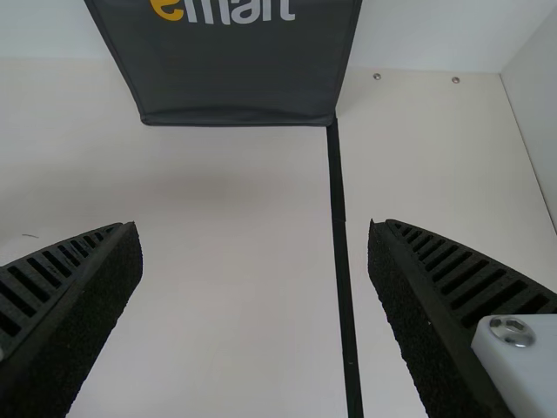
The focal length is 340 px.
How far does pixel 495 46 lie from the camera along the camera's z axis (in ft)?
1.826

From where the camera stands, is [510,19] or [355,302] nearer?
[355,302]

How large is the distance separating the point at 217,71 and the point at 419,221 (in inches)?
13.25

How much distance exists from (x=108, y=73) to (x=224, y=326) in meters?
0.455

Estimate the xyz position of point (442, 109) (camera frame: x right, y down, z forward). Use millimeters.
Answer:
(272, -165, 564)

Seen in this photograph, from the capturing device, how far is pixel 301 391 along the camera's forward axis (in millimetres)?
379

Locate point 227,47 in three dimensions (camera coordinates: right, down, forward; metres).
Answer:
(-0.060, -0.186, 0.393)

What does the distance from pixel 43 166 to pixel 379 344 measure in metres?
0.515

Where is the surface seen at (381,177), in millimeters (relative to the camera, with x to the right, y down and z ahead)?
(151, -46, 502)

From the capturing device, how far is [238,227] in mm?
458

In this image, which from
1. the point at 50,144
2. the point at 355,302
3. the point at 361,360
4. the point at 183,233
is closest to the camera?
the point at 361,360

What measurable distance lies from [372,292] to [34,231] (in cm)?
44.6

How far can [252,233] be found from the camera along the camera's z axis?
45.6 cm

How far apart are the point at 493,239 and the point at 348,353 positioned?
261mm

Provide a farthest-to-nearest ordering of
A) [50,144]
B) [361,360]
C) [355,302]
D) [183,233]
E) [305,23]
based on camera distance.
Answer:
[50,144] > [183,233] > [355,302] > [361,360] > [305,23]

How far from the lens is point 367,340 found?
0.406 m

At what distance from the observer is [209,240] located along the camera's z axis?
449mm

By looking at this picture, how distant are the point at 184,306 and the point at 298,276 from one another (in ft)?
0.470

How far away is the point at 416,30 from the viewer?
530 mm

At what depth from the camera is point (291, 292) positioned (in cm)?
42.5

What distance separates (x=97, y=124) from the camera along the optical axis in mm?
520

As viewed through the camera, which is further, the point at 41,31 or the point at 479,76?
the point at 479,76
